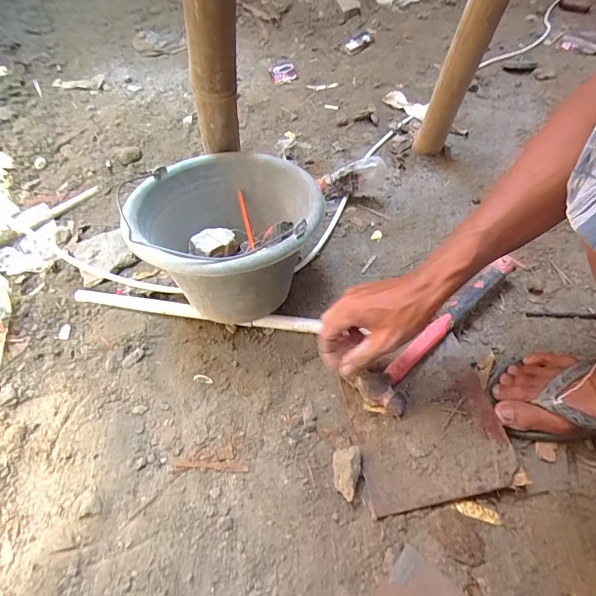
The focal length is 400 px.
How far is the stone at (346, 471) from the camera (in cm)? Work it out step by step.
Edge pixels: (350, 446), (350, 503)
Physical span ~ 6.6 cm
Span in pixels = 503 - 446 = 57 px
Depth = focal length * physical span / span in pixels = 400 * 6.6 / 57 = 46.3 cm
